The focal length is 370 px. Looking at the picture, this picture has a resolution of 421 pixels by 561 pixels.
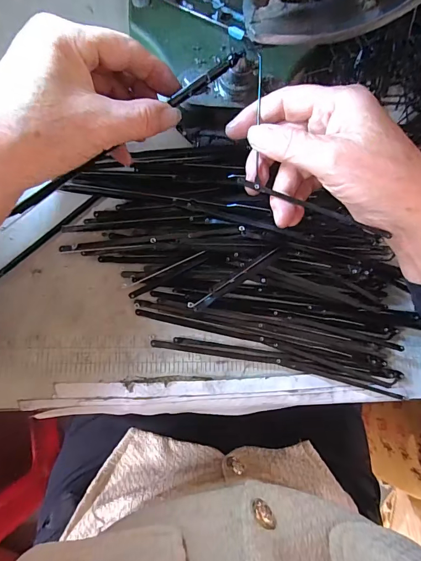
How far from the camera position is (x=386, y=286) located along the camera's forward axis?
285 mm

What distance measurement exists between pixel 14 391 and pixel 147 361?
8.8 cm

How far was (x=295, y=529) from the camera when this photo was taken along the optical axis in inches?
8.72

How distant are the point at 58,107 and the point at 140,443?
0.300 metres

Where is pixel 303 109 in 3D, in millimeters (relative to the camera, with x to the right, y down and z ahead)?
(55, -102, 220)

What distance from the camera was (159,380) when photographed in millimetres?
254

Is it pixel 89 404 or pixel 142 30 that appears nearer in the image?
pixel 89 404

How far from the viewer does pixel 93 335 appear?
10.04 inches

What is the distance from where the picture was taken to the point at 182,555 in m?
0.203

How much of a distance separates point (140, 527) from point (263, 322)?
152 mm

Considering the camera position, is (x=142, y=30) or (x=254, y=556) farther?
(x=142, y=30)

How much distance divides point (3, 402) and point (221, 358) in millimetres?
147

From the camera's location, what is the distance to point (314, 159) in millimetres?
207

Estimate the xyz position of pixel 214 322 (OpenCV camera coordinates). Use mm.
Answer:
(3, 31, 268)

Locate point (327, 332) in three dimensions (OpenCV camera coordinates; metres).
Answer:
(0.087, 0.039, 0.276)

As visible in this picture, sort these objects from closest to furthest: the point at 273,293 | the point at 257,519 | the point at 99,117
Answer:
1. the point at 99,117
2. the point at 257,519
3. the point at 273,293

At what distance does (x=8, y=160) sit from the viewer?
168 millimetres

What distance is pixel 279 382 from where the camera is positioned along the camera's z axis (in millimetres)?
263

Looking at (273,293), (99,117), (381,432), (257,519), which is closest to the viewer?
(99,117)

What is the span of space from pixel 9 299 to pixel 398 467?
0.697 metres

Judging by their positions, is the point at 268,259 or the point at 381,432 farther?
the point at 381,432

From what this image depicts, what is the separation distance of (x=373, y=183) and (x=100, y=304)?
188 millimetres

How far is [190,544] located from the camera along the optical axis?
0.214 metres
